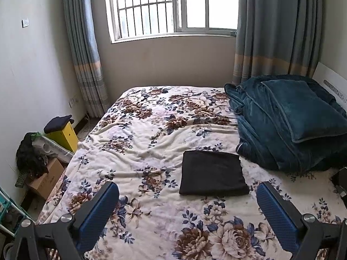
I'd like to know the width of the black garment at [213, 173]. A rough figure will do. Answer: 303 mm
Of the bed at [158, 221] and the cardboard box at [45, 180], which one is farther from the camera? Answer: the cardboard box
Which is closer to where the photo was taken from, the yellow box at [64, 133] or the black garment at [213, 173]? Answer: the black garment
